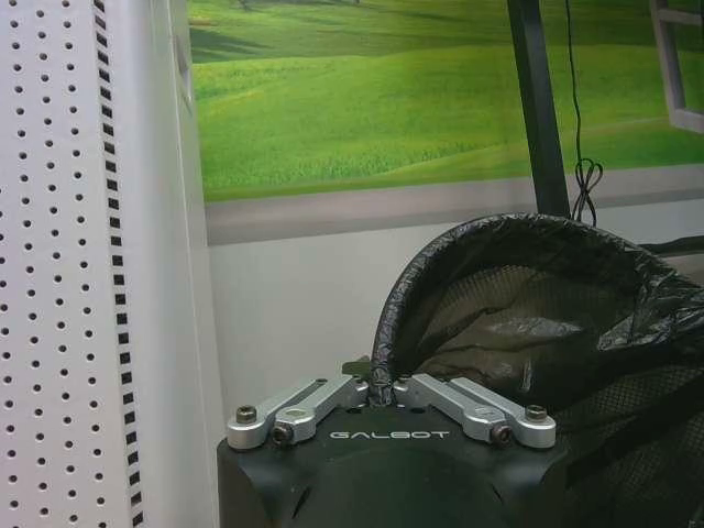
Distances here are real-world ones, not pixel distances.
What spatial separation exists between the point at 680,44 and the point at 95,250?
50.75 inches

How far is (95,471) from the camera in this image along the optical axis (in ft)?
0.938

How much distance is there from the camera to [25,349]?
286 millimetres

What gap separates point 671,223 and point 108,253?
1.110 meters

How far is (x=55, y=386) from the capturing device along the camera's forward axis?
0.287 meters

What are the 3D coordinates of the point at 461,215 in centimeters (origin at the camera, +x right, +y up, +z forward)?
(21.4, 11.7, 88.1)

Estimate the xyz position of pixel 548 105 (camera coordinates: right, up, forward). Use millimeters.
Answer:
(349, 304, 783)

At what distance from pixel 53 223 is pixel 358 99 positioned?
0.685 metres

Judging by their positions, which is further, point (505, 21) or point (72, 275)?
point (505, 21)

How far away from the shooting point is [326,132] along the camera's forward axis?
85.0 centimetres

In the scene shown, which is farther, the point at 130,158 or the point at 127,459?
the point at 130,158

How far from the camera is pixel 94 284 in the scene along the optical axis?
0.298 metres

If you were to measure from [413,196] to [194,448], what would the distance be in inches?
25.17

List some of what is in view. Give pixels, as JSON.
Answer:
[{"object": "trash bin", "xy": [517, 319]}]

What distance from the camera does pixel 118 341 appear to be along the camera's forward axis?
304 millimetres

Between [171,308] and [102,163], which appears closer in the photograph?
[102,163]

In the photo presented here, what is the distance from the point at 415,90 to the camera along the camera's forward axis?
0.890 meters

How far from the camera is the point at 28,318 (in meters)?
0.288
